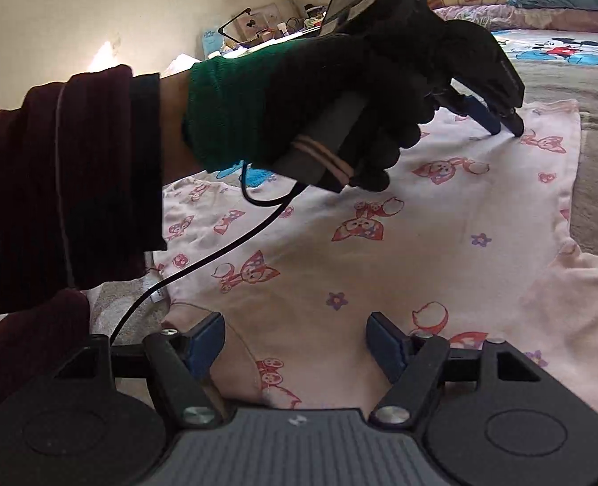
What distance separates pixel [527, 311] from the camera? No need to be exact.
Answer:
12 cm
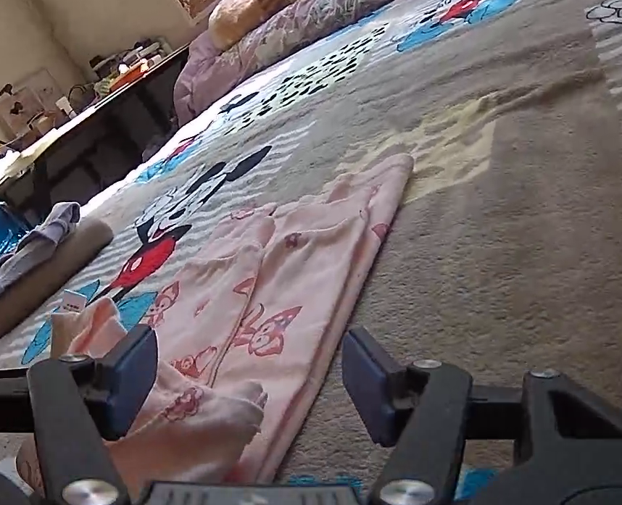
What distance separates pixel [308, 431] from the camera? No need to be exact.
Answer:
20 cm
